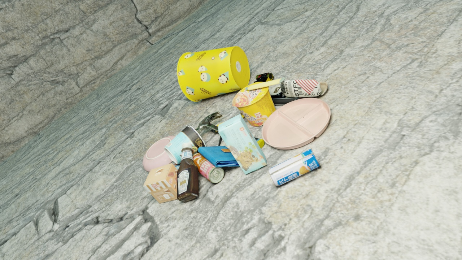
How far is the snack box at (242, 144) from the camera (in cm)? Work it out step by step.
Opposite edges: (227, 120), (256, 170)
Actual size across the view ≈ 17.2 cm
Size in pixels = √((256 − 227)² + (170 − 120)²) = 58 px
Focal length ≈ 330 px
Distance = focal length × actual size / size in pixels = 330 × 17.2 / 58 = 97.9 cm
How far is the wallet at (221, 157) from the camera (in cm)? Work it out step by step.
Opposite edges: (198, 148), (239, 166)
Actual size across the view ≈ 14.5 cm
Size in pixels = √((239 − 198)² + (166 − 148)²) = 45 px
Distance = focal length × actual size / size in pixels = 330 × 14.5 / 45 = 106.3 cm
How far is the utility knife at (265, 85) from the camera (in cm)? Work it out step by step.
Opposite edges: (245, 88), (284, 79)
Actual size across the view ≈ 13.7 cm
Size in pixels = √((284 − 245)² + (88 − 79)²) = 40 px
Distance = focal length × actual size / size in pixels = 330 × 13.7 / 40 = 113.0 cm
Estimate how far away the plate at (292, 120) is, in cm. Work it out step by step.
Opposite edges: (263, 139), (329, 106)
Actual size across the view ≈ 23.5 cm
Size in pixels = √((329 − 263)² + (139 − 106)²) = 74 px
Distance = focal length × actual size / size in pixels = 330 × 23.5 / 74 = 104.8 cm
